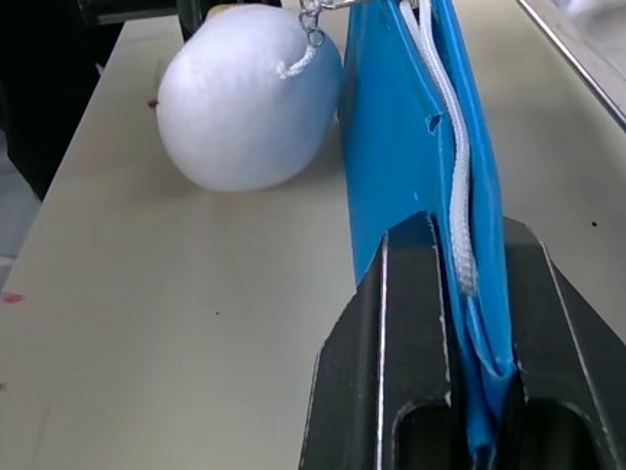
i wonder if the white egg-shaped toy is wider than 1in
yes
